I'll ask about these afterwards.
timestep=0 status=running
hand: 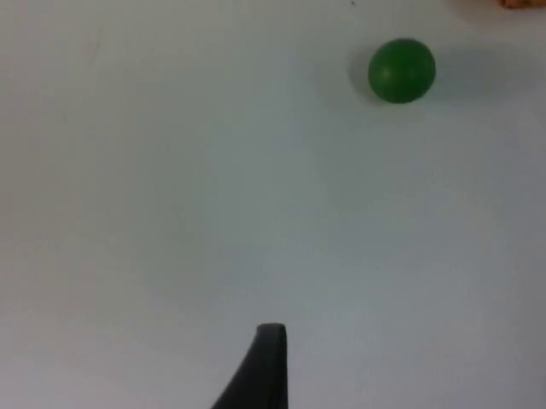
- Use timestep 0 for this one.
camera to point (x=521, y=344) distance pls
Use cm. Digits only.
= 37.1
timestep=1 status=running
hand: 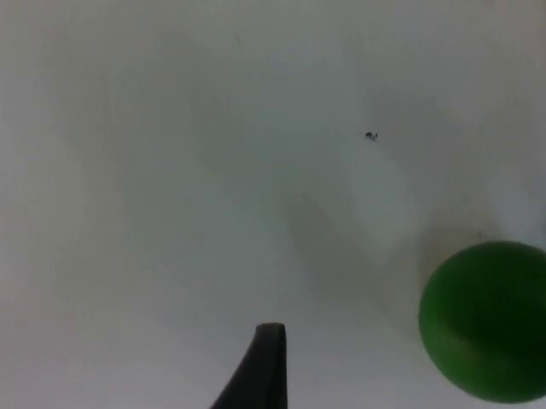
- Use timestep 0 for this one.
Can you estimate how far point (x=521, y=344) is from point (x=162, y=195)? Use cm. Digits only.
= 26.9
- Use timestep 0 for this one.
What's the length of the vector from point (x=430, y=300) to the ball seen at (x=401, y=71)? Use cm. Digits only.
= 15.7
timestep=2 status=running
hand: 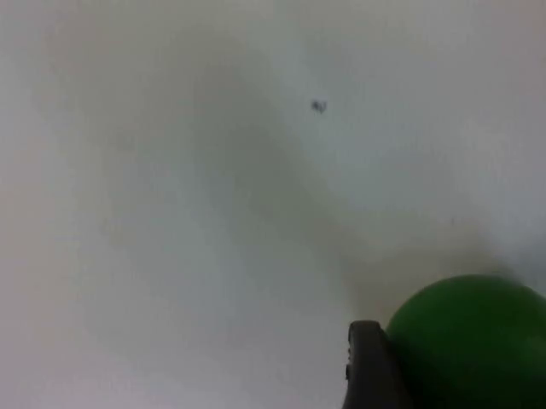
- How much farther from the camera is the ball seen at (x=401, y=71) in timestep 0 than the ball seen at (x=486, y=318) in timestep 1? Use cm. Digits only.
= 20.7
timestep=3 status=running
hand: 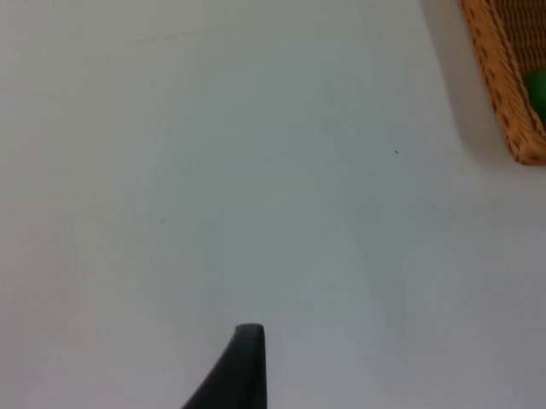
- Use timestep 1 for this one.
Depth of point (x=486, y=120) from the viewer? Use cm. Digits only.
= 17.0
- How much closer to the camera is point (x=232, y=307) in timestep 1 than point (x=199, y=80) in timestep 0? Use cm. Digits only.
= 18.8
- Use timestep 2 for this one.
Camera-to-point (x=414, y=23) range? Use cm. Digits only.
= 13.6
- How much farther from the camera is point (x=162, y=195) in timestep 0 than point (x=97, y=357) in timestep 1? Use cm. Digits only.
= 17.2
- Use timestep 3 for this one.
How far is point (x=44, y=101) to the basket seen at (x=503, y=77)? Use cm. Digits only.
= 40.0
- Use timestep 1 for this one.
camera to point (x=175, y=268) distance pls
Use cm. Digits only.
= 17.1
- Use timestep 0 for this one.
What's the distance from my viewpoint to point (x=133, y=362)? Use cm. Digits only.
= 32.7
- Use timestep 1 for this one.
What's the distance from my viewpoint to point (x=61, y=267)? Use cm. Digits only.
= 17.1
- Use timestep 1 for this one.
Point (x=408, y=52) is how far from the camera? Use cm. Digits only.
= 16.9
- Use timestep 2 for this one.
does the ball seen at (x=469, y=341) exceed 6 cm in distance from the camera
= yes
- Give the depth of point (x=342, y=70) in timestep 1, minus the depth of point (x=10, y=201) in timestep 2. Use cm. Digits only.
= 3.1
